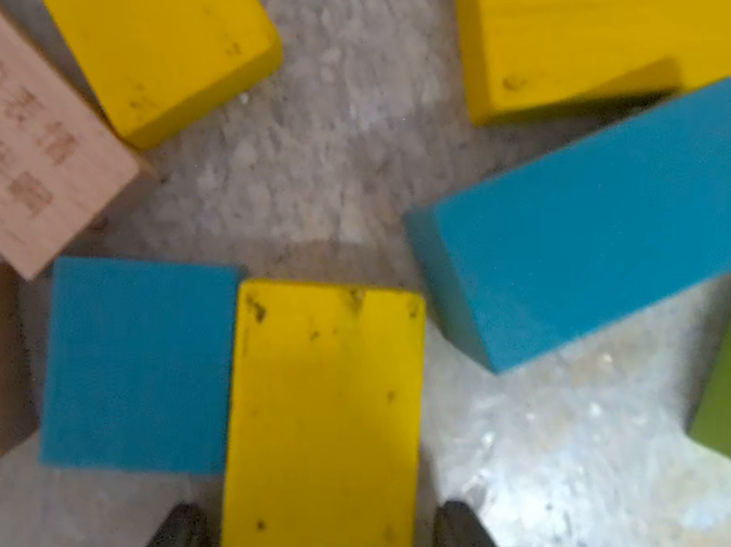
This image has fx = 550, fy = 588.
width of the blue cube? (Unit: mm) 28
